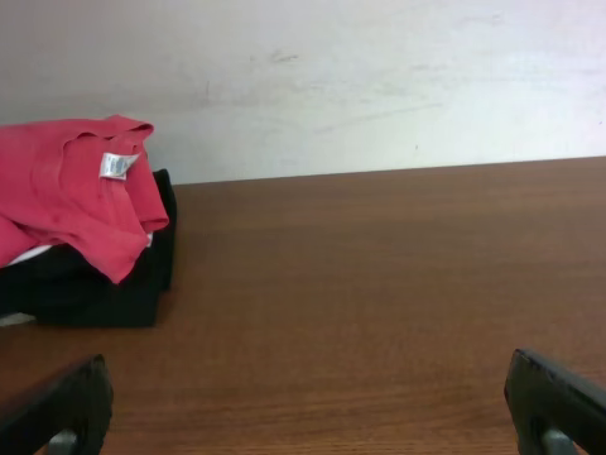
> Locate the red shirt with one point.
(33, 190)
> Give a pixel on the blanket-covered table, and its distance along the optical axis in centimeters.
I can't find the blanket-covered table in this picture.
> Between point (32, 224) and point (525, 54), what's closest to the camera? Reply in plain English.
Point (32, 224) is the nearer one.
